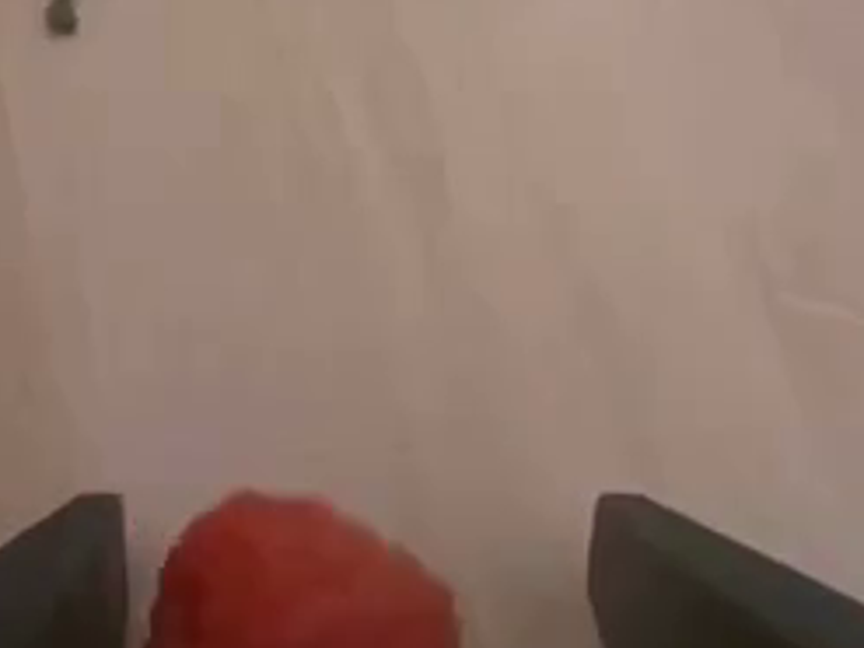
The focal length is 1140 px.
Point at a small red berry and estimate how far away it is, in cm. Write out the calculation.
Pixel: (302, 625)
Edges: (148, 637), (459, 637)
Apparent span = 459 - 148 = 311 px
Actual span ≈ 2.8 cm
Distance from the camera = focal length * actual span / apparent span = 1140 * 2.8 / 311 = 10.3 cm
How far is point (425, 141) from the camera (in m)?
0.138
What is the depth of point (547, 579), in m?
0.114
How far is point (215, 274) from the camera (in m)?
0.128
